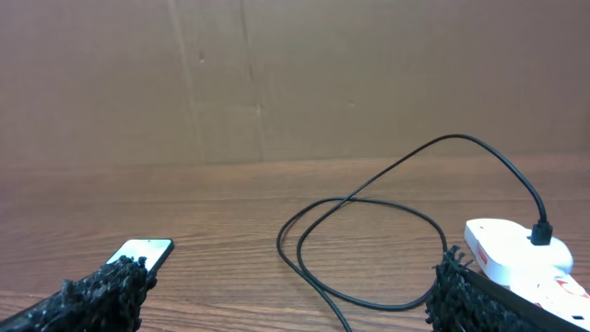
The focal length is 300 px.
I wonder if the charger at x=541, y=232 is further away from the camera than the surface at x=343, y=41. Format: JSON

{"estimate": false}

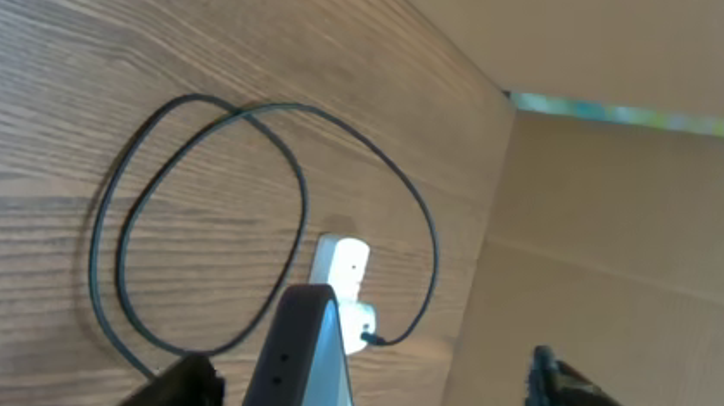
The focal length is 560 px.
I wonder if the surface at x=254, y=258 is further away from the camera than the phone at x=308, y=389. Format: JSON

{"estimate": true}

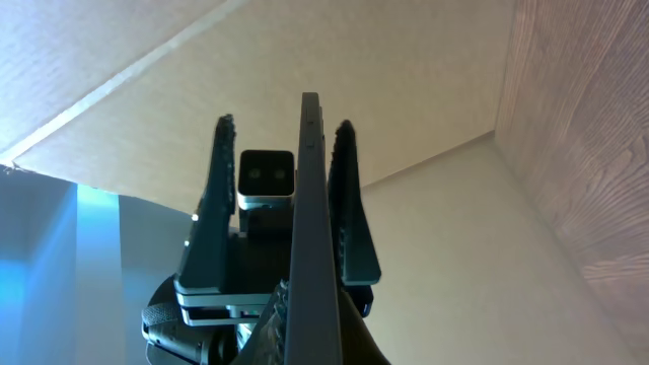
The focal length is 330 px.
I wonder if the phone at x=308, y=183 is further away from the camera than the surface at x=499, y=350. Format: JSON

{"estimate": false}

